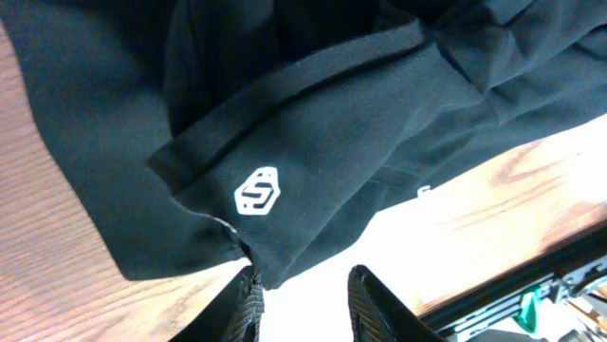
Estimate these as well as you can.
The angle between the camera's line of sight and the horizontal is 55 deg.
